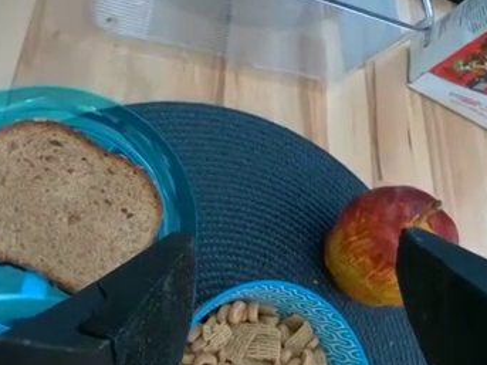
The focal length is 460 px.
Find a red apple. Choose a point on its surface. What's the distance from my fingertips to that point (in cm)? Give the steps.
Where the fingertips would meet: at (304, 239), depth ≈ 10.9 cm
Red apple: at (384, 246), depth ≈ 26.9 cm
Ahead = object depth − fingertip depth = 26.9 − 10.9 = 16.0 cm
Right of the fingertips ≈ 6.2 cm
Down from the fingertips ≈ 3.1 cm
Straight-line distance = √(ahead² + right² + down²) = √(16.0² + 6.2² + 3.1²) = 17.4 cm
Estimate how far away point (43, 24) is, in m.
0.30
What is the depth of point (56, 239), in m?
0.24
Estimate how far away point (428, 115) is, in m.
0.45
